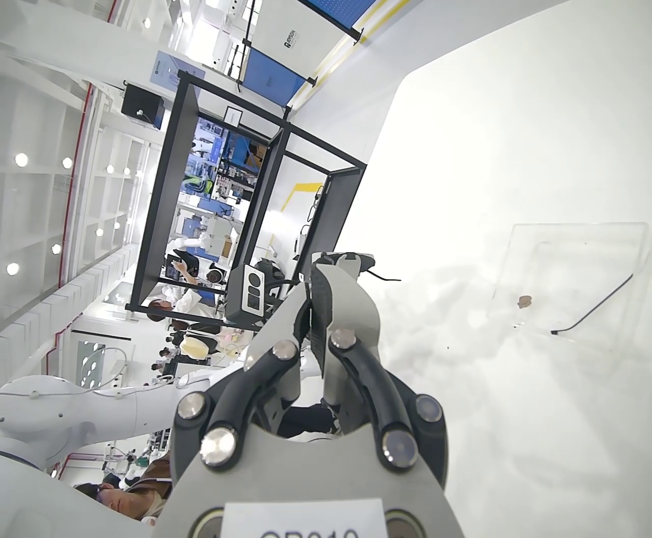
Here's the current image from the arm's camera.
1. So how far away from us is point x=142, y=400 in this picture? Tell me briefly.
The z-distance from the camera to point x=142, y=400 is 44.2 centimetres.
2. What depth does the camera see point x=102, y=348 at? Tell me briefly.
Along the camera's viewing axis, point x=102, y=348 is 411.3 centimetres out.
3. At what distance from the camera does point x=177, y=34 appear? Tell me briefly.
Point x=177, y=34 appears at a camera distance of 398.0 centimetres.
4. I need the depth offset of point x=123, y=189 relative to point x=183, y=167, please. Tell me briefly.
Depth-wise, point x=123, y=189 exceeds point x=183, y=167 by 384.2 centimetres.
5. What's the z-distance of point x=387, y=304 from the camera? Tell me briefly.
Along the camera's viewing axis, point x=387, y=304 is 40.7 centimetres out.
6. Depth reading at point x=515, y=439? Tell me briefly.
Seen from the camera, point x=515, y=439 lies at a depth of 21.5 centimetres.
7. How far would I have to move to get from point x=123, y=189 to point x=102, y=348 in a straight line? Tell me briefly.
Point x=123, y=189 and point x=102, y=348 sit about 305.4 centimetres from each other.
